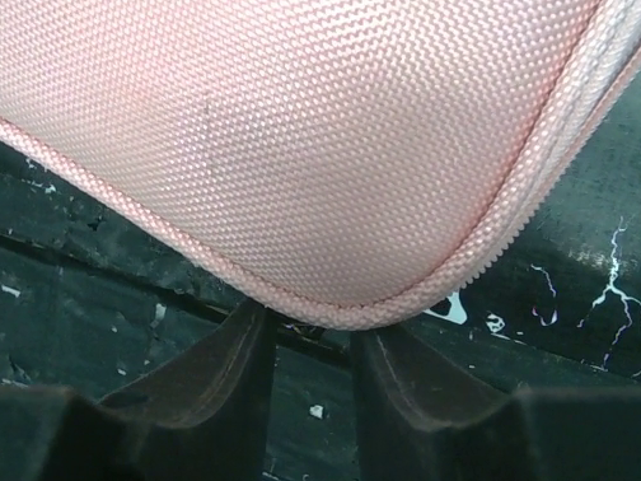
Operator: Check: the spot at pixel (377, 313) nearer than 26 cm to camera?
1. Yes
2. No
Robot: 1
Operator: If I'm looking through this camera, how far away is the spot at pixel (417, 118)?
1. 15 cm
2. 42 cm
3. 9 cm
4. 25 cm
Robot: 3
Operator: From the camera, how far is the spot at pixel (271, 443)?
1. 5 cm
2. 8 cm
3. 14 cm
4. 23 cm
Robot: 4
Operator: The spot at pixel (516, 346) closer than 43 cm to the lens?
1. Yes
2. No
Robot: 1
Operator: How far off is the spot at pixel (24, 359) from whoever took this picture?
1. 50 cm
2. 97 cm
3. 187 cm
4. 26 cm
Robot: 4
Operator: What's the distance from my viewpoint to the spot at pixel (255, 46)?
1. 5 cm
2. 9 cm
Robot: 2
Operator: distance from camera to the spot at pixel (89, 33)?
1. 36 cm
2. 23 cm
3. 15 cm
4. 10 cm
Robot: 4
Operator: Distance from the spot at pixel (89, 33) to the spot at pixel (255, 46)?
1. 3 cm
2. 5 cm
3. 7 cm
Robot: 1
